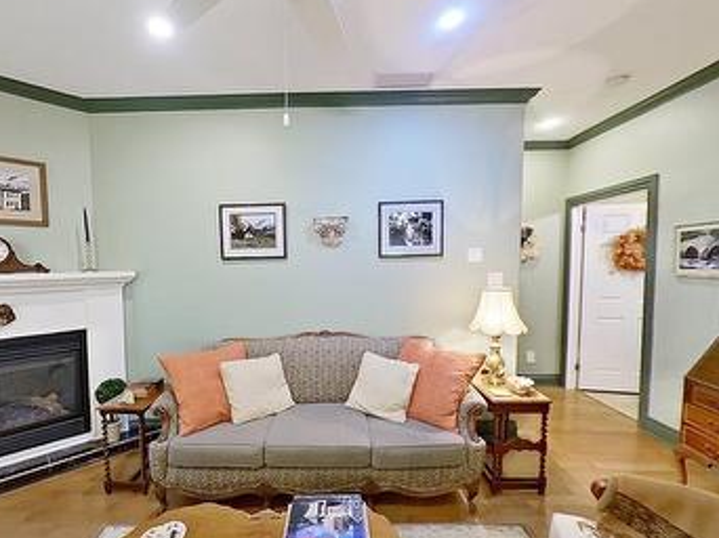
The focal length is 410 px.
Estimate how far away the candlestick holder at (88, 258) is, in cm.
319.1
